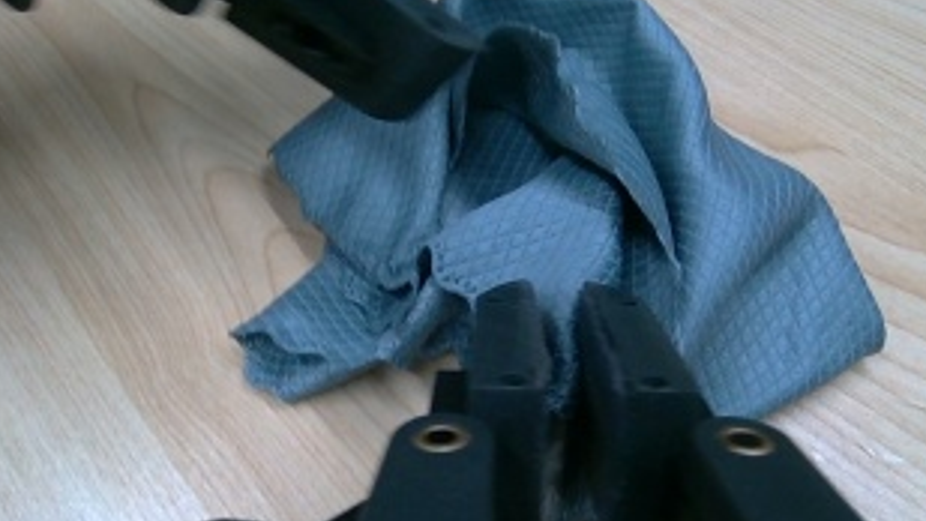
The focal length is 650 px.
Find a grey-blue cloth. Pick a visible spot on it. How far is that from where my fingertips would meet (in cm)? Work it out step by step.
Where the fingertips would meet: at (553, 355), depth ≈ 11.2 cm
Grey-blue cloth: at (561, 178), depth ≈ 12.3 cm
Forward = object depth - fingertip depth = 12.3 - 11.2 = 1.1 cm
Right of the fingertips ≈ 0.2 cm
Down from the fingertips ≈ -3.3 cm
Straight-line distance = √(forward² + right² + down²) = √(1.1² + 0.2² + (-3.3)²) = 3.5 cm
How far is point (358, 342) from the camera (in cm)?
12.9
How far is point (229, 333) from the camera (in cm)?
14.6
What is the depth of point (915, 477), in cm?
12.8
